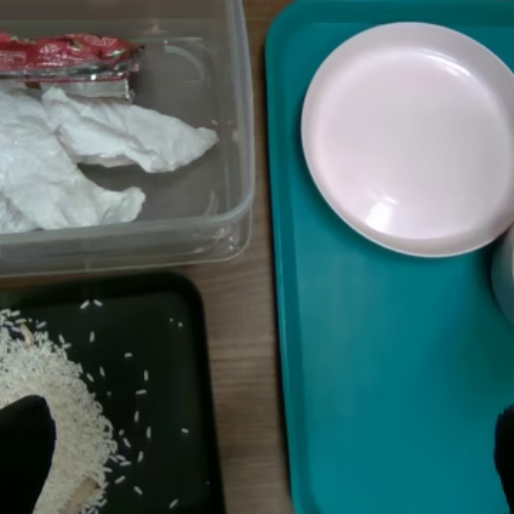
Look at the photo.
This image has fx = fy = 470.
Question: Is the black tray seen at (147, 323) neither left of the centre nor in the exact middle of the photo?
Answer: No

Question: Stitching this image onto the right end of a panorama, would the white tissue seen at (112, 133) sit nearer the stitch line than the far edge?
Answer: Yes

Question: Is the white tissue lost if only the right half of the frame is kept?
Answer: Yes

